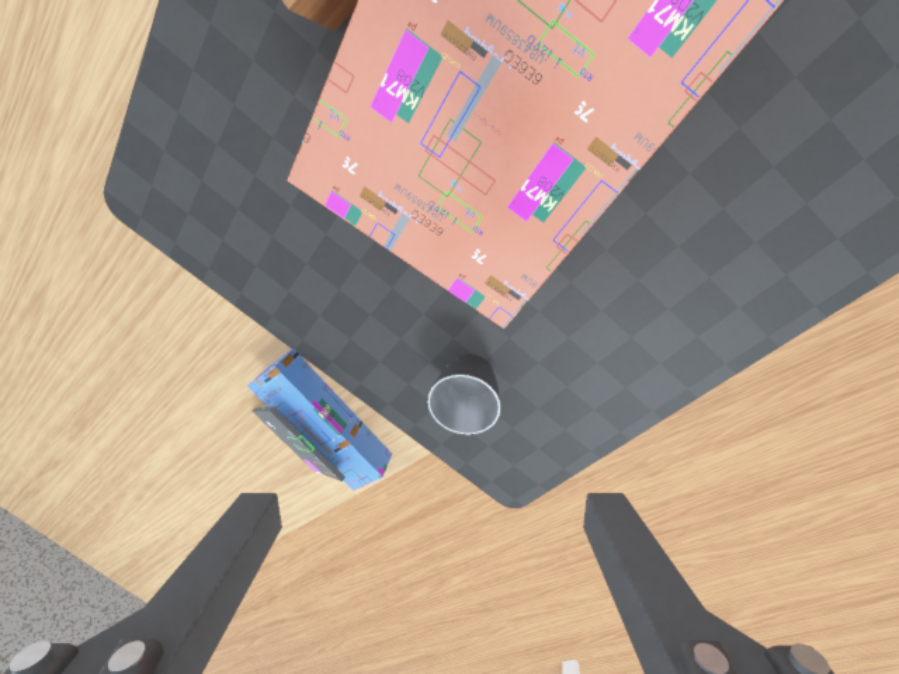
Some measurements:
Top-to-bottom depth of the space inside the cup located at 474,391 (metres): 0.036
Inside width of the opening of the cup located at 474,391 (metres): 0.047
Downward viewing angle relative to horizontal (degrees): 61
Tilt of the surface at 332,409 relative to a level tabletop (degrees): 90
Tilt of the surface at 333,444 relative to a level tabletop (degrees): 0
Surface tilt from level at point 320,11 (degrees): 90
